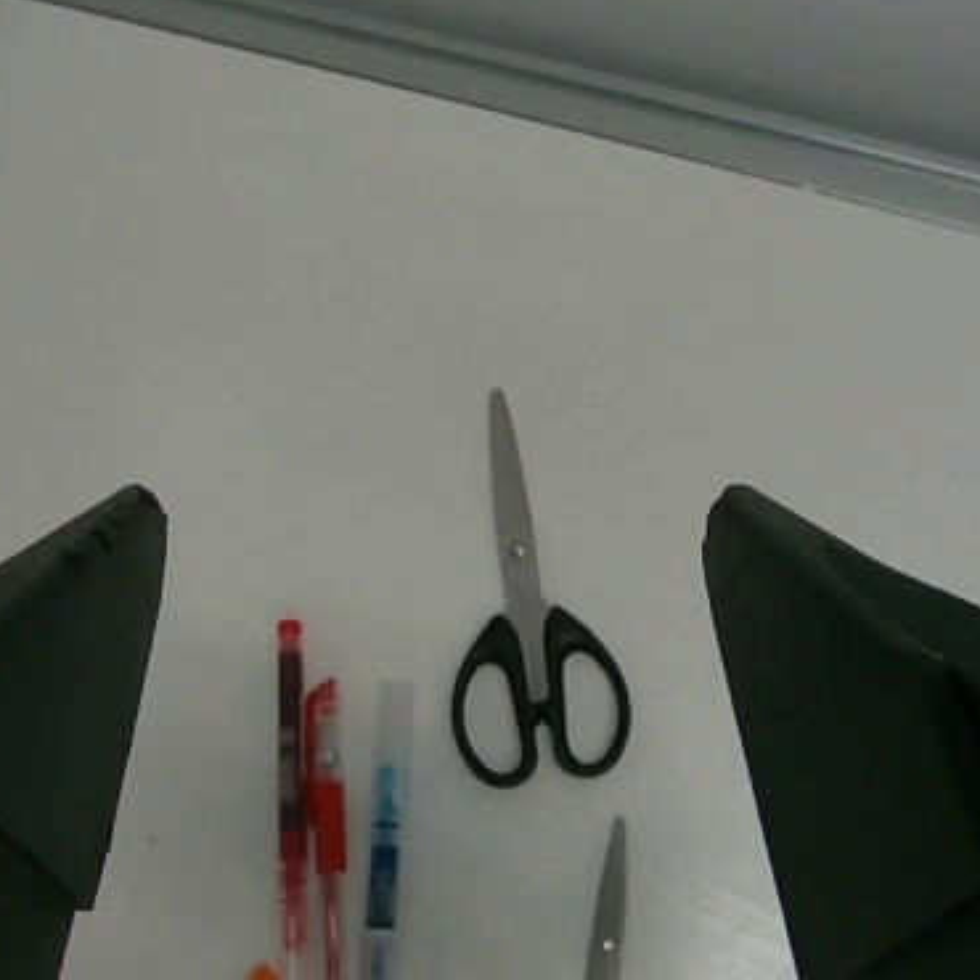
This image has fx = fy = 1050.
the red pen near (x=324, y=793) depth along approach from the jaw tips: 5 centimetres
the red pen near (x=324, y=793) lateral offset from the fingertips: left by 4 centimetres
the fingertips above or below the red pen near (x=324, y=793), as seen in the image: above
